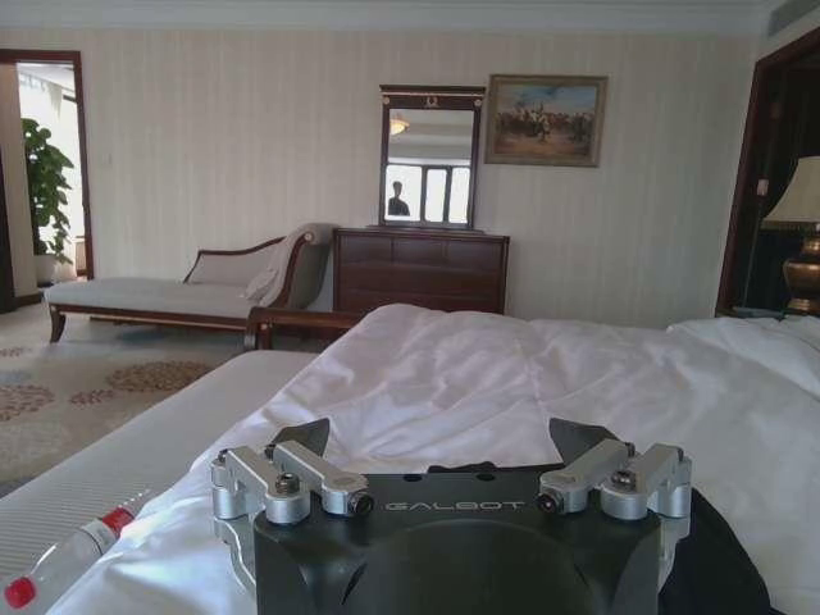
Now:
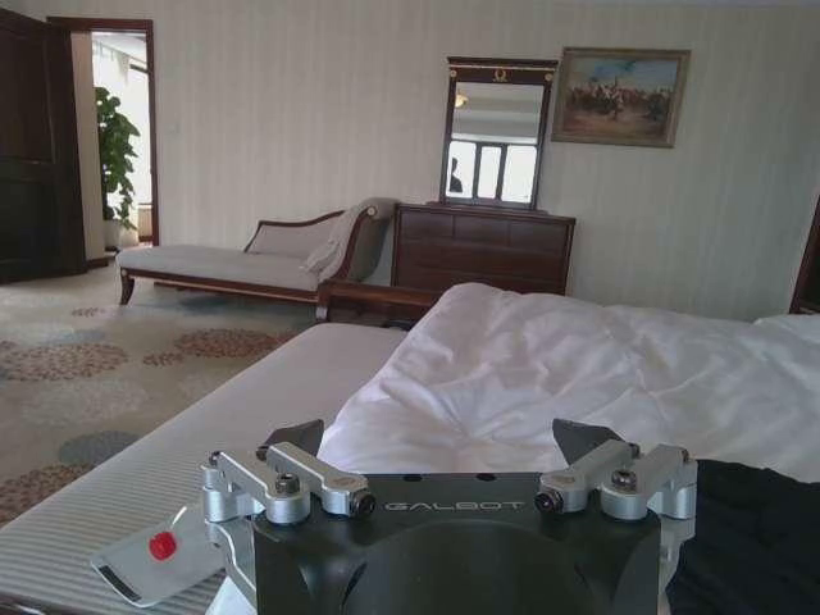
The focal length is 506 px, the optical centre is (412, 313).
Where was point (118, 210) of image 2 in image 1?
[52, 244]
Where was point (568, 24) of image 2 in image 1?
[493, 53]
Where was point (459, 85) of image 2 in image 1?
[393, 111]
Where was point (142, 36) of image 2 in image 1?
[70, 67]
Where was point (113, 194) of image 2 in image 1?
[45, 227]
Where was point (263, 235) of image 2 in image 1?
[202, 264]
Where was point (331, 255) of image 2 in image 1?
[270, 282]
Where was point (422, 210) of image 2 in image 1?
[360, 234]
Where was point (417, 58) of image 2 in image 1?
[350, 86]
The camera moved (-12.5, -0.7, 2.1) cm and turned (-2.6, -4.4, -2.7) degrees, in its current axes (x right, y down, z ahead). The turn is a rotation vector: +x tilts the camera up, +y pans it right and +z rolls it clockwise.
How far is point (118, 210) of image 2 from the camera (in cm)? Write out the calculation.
Match in image 1: (52, 244)
Lens distortion: small
Without the rotation = (52, 244) rotated by (2.6, 4.4, 2.7) degrees = (109, 209)
Shift in x = 109 - 118 = -9 px, too small to triangulate
Depth by eye ≈ 527.1 cm
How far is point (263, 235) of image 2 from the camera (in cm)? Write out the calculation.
Match in image 1: (202, 264)
Lens distortion: small
Without the rotation = (202, 264) rotated by (2.6, 4.4, 2.7) degrees = (248, 234)
Shift in x = 248 - 263 = -15 px
Pixels from centre = 248 - 412 = -164 px
Depth = (focal length × move right - pixels from centre × move ahead) / shift = (506 × (-12.5) - (-164) × 2.1) / (-15) = (-6325 - (-344.4)) / (-15) = -5980.6 / (-15) = 398.7 cm
